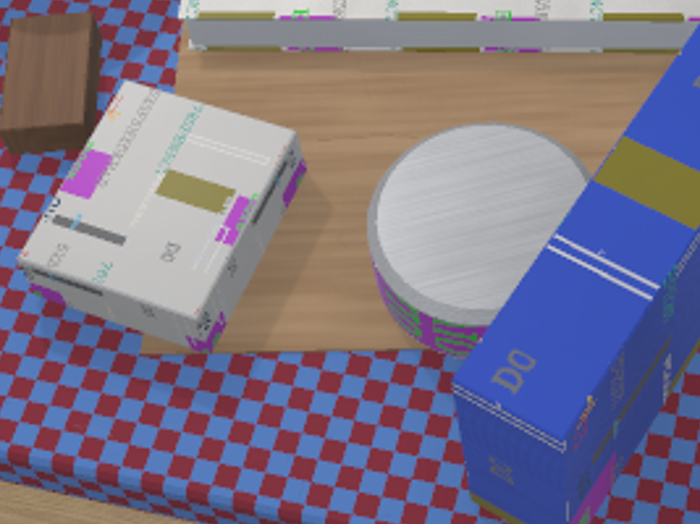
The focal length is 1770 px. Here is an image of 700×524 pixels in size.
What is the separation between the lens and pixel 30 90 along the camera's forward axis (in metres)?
0.703

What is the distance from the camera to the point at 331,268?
66.5 cm

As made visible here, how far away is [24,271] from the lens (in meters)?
0.657

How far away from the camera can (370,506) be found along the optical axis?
24.27 inches

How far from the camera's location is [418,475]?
24.41 inches
